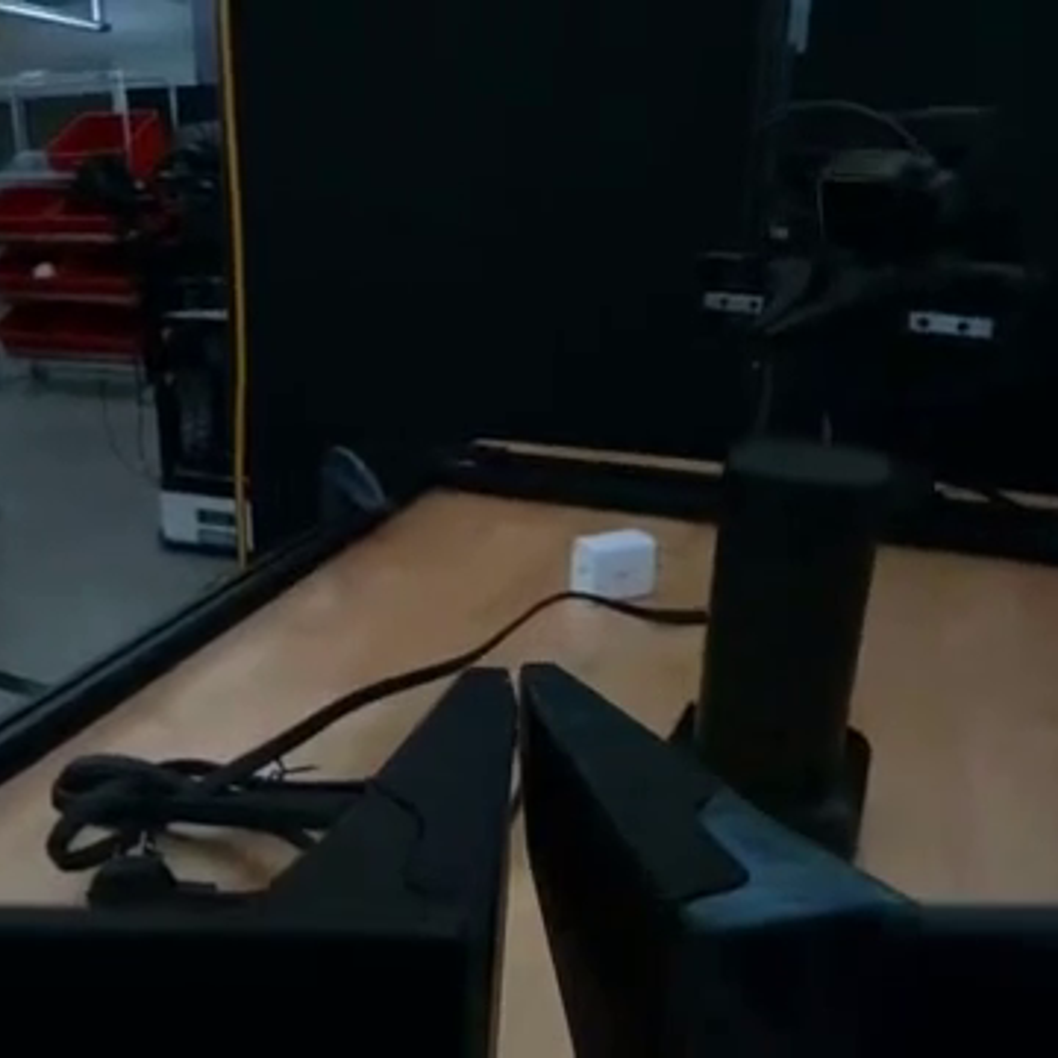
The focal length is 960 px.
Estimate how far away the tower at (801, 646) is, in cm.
35.1
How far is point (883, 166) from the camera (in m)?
0.526
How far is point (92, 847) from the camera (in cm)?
34.4
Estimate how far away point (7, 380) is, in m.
5.202
